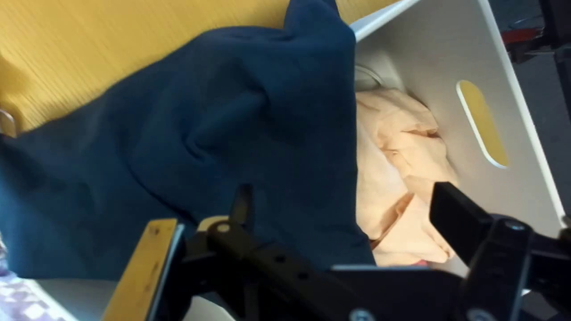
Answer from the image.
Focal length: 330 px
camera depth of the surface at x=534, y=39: 17.4in
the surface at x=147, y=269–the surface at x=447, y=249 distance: 13.4in
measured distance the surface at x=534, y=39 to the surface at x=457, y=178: 8.9in
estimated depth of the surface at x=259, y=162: 9.8in
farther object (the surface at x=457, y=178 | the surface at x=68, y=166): The surface at x=457, y=178
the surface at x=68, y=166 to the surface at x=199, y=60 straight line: 5.3in
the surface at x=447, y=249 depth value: 13.8in
